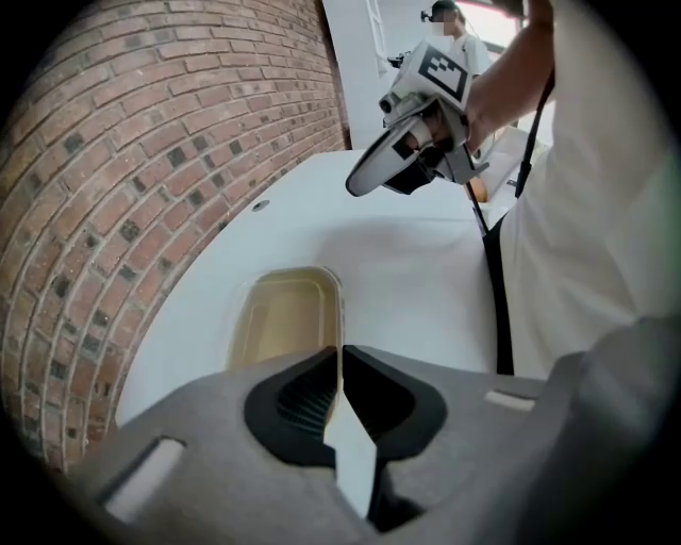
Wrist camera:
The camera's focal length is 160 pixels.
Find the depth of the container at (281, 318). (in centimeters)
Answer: Its depth is about 19.7 centimeters.
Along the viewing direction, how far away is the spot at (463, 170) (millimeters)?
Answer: It's about 147 millimeters away.
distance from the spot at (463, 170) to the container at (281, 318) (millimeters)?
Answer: roughly 293 millimeters
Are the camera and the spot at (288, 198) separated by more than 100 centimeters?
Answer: No
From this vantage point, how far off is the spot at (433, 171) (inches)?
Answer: Looks like 6.7 inches.
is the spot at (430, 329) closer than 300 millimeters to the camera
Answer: Yes
